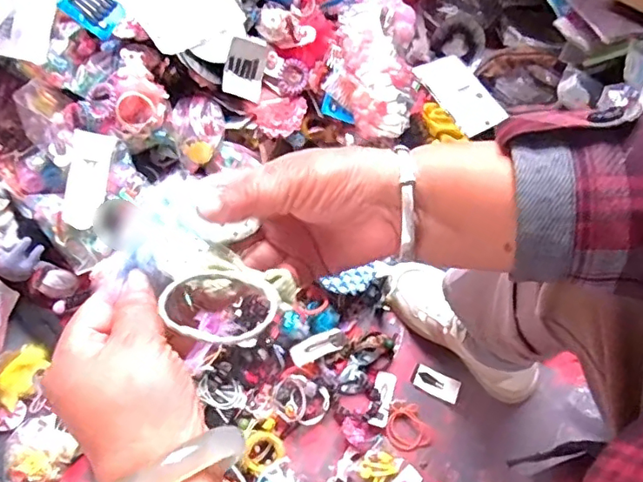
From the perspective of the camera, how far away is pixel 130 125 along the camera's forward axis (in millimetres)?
778

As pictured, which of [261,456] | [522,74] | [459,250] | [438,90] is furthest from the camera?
[522,74]

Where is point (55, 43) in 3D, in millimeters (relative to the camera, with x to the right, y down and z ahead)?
(-375, -279, 775)

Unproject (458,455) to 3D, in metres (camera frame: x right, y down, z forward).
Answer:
(0.181, 0.284, 0.735)

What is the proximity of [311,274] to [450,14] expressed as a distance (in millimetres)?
858

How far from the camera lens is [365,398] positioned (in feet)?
2.48

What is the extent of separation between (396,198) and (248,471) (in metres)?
0.54

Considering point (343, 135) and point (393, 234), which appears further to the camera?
point (343, 135)

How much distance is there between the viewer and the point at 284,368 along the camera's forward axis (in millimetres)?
745

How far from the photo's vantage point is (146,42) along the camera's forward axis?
80.4 cm

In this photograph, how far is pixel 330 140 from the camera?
899mm

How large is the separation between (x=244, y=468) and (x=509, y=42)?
0.79 metres

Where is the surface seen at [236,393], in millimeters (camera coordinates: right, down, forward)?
(-110, 198, 715)

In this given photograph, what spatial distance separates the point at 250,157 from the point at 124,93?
0.20 metres

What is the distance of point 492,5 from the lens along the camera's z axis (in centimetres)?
100.7

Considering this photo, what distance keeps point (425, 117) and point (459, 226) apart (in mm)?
579

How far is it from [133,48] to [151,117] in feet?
0.38

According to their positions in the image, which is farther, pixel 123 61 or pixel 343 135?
pixel 343 135

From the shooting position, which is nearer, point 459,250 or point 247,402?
point 459,250

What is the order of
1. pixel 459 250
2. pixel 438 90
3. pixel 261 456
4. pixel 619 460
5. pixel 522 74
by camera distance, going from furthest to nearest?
pixel 522 74
pixel 438 90
pixel 261 456
pixel 459 250
pixel 619 460

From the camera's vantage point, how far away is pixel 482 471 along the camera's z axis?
2.387ft

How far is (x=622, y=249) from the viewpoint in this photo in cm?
28.3

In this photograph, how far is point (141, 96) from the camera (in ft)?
2.54
